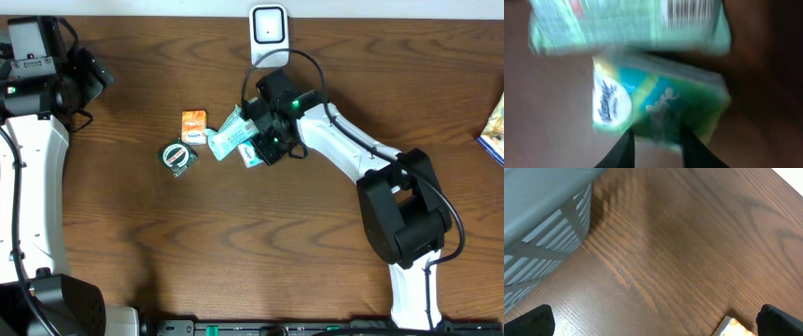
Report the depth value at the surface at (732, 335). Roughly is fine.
32 cm.
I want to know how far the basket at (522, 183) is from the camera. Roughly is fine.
8 cm.
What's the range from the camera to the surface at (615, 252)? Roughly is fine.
33 cm.
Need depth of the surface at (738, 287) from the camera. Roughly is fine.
36 cm.
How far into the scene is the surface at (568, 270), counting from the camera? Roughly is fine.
32 cm.
